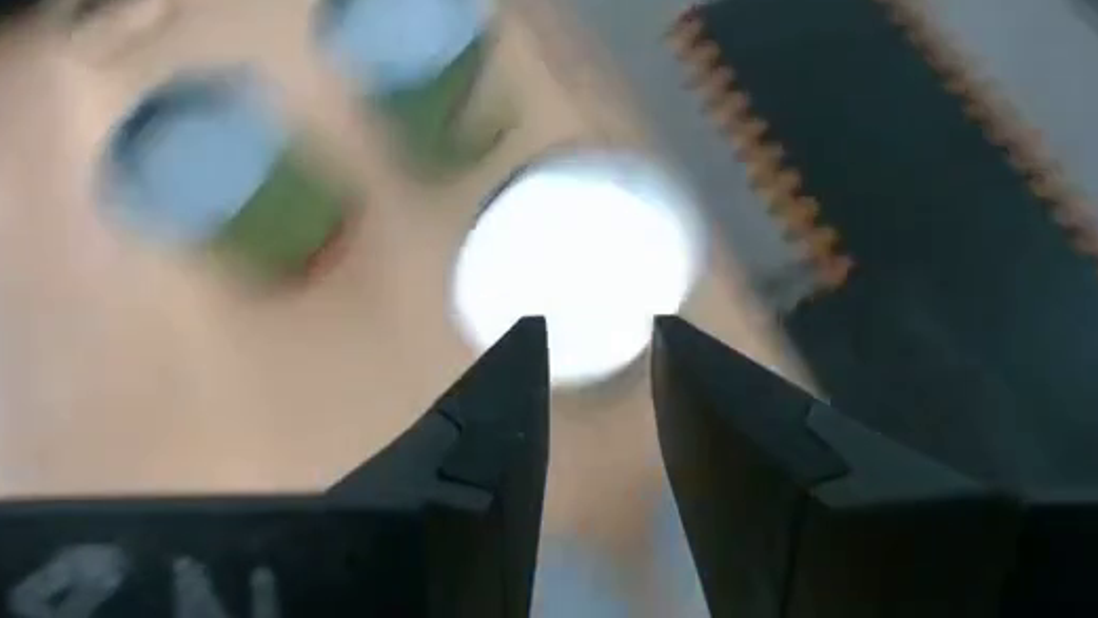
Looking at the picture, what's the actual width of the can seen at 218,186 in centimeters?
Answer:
5.7 cm.
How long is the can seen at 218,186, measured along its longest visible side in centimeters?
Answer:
8.4 cm.
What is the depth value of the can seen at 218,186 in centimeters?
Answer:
24.0 cm.
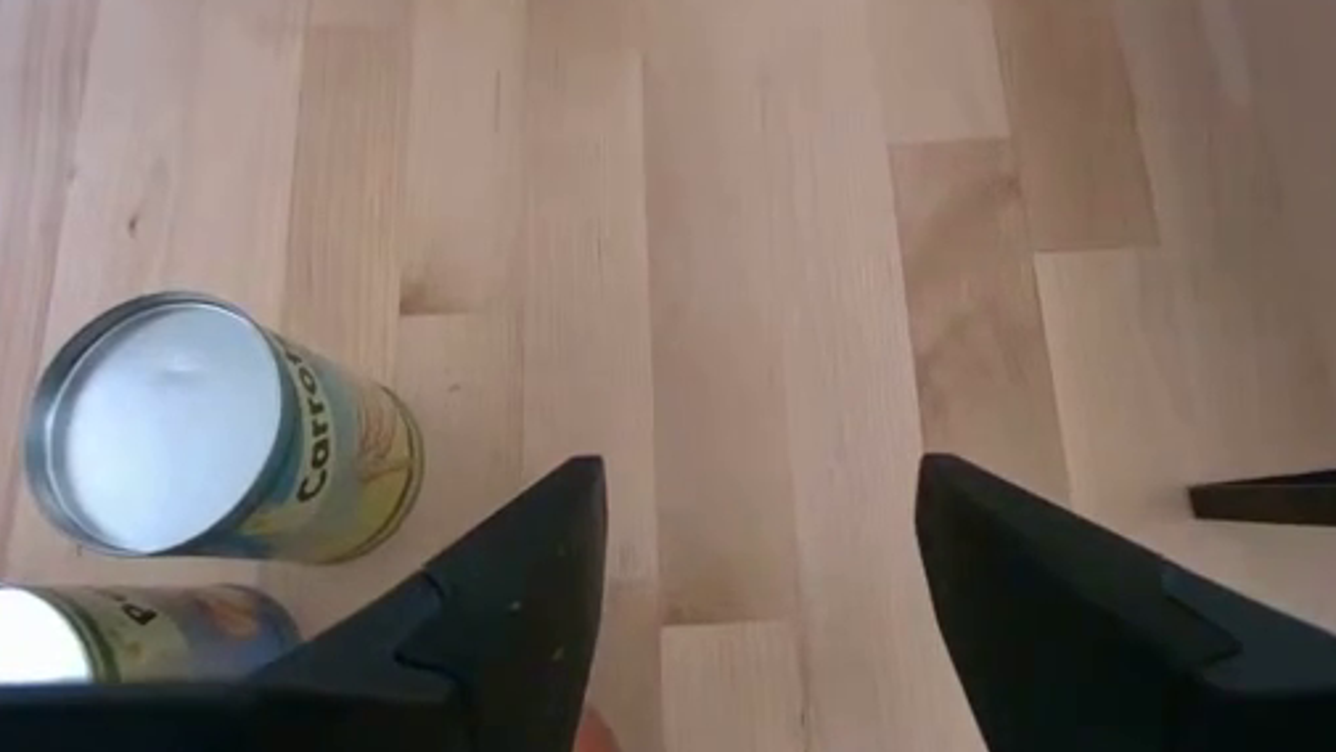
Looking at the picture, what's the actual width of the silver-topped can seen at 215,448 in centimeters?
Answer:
6.4 cm.
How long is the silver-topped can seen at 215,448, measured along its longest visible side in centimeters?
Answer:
11.2 cm.
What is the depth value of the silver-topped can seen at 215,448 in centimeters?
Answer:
21.4 cm.
